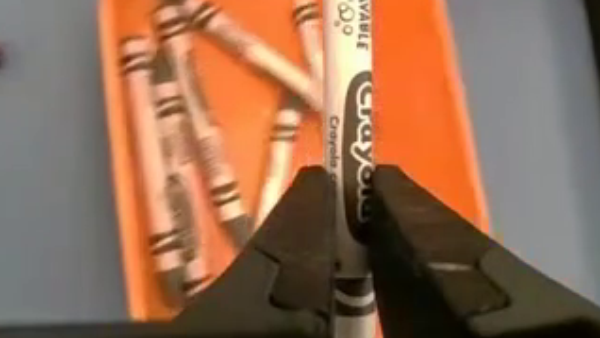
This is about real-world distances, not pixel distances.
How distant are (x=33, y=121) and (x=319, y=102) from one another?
9.9cm

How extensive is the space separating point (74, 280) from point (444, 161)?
0.124 m

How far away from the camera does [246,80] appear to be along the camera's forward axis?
226 millimetres

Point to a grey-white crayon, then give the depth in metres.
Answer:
(344,48), 0.101 metres

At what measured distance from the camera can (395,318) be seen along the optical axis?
88 millimetres

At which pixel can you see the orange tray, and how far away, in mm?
(416, 48), 204 mm

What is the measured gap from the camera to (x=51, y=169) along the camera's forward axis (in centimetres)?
20.0

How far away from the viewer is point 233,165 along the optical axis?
0.718 ft

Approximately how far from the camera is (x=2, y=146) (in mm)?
195

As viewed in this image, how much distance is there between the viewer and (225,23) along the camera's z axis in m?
0.218

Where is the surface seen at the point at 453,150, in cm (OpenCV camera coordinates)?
(4.8, -0.6, 19.5)

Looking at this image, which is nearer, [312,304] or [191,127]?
[312,304]

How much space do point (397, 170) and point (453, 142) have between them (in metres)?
0.095

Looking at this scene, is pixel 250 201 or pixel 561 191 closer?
pixel 250 201

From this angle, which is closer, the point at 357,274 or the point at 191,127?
the point at 357,274

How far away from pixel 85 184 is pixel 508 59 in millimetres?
191

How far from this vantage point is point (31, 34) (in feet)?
0.663

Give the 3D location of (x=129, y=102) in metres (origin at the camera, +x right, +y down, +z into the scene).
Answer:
(-0.057, -0.022, 0.202)

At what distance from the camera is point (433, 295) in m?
0.072
